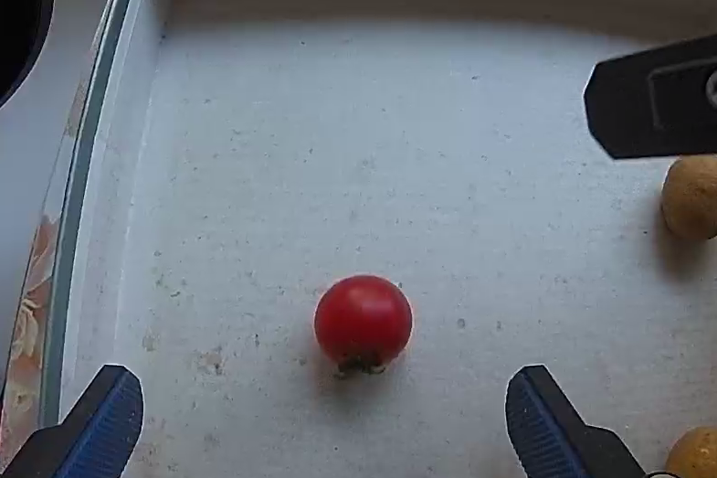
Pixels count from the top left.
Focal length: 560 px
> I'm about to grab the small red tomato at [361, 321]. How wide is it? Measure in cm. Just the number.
2.3
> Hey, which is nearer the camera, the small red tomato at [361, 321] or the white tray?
small red tomato
